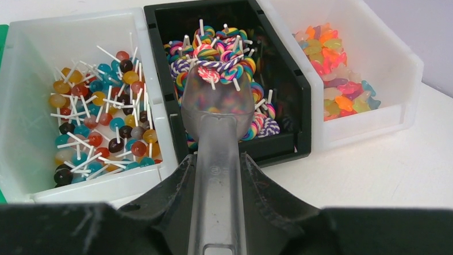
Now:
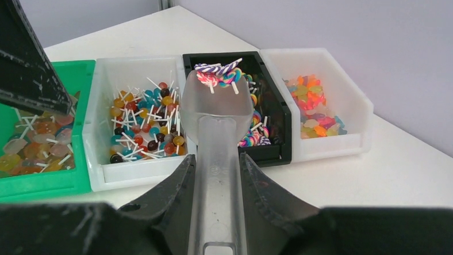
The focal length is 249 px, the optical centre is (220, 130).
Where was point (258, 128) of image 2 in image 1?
[260, 107]
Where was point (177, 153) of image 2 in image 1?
[151, 156]
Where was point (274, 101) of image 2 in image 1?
[282, 66]
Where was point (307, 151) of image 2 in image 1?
[331, 137]
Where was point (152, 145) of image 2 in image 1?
[115, 146]
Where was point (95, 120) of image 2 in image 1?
[10, 125]
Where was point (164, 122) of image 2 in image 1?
[130, 109]
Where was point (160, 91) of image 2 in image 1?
[119, 64]
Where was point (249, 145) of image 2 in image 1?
[251, 137]
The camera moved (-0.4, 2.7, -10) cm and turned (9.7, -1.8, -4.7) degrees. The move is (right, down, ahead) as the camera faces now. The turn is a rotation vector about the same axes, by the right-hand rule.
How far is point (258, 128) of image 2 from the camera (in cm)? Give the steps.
Match in image 1: (260, 107)
Lens distortion: small
With the camera's turn undone = (260, 107) rotated by (-9.7, 1.8, 4.7) degrees = (268, 153)
Parallax in y = 153 - 128 = 25 px
Pixels from centre = 153 - 130 = 23 px
Depth = (focal length * move down - pixels from centre * move ahead) / parallax = (249 * 2.7 - 23 * (-10)) / 25 = (672.3 - (-230)) / 25 = 902.3 / 25 = 36.1 cm
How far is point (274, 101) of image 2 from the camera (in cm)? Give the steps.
Match in image 1: (282, 66)
Lens distortion: small
With the camera's turn undone = (282, 66) rotated by (-9.7, 1.8, 4.7) degrees = (292, 115)
Parallax in x = 292 - 274 = 18 px
Pixels from centre = 292 - 220 = 72 px
Depth = (focal length * move right - pixels from centre * move ahead) / parallax = (249 * (-0.4) - 72 * (-10)) / 18 = (-99.6 - (-720)) / 18 = 620.4 / 18 = 34.5 cm
